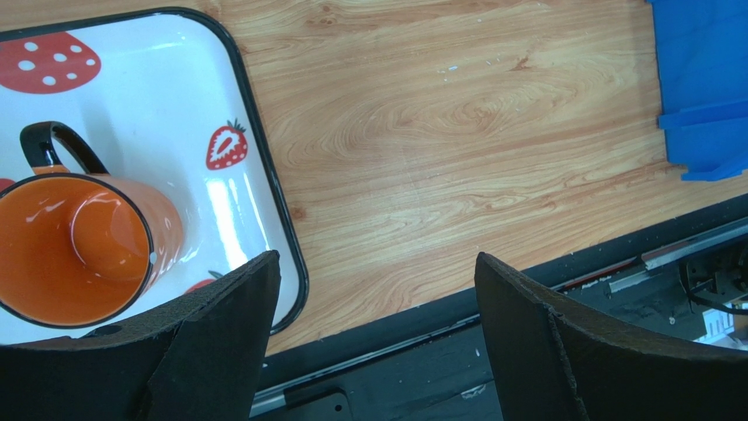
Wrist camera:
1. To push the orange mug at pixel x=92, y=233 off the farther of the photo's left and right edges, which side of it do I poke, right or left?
left
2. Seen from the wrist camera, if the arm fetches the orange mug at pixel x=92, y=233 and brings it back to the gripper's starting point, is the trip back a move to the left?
no
